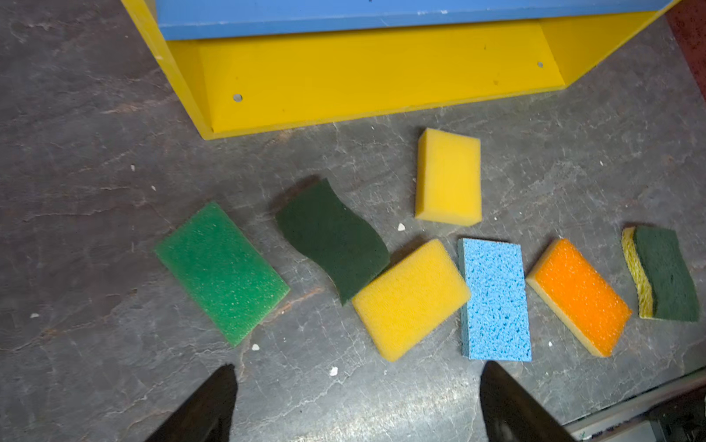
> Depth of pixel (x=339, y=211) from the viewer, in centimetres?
31.0 cm
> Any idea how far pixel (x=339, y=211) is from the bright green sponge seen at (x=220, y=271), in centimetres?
12.5 cm
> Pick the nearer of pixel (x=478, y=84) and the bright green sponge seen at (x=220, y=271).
the bright green sponge seen at (x=220, y=271)
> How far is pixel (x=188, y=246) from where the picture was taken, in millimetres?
279 mm
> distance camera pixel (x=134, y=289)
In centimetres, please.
28.3 cm
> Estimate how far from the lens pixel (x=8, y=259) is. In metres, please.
0.270 m
